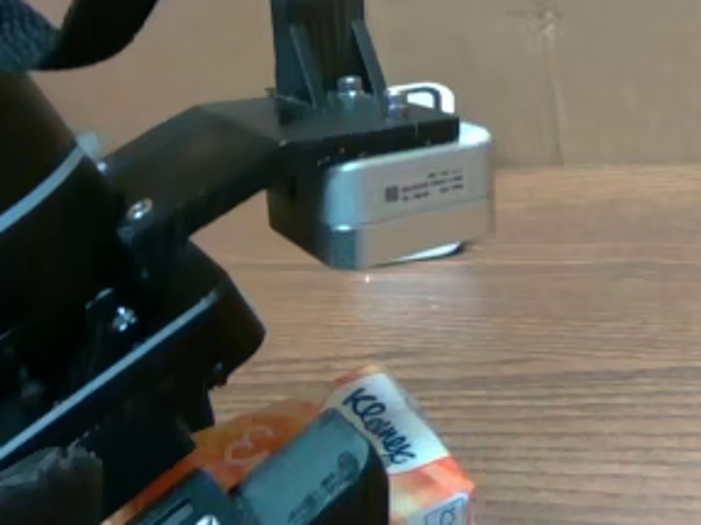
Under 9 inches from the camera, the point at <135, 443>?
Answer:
yes
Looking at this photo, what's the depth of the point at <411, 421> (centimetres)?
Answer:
~20.5 centimetres
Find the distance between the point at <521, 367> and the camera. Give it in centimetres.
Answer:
~41.5 centimetres
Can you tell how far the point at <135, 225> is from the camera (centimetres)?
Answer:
~14.7 centimetres
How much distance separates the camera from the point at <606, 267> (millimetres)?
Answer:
~478 millimetres
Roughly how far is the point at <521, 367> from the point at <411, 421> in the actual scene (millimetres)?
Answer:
~224 millimetres
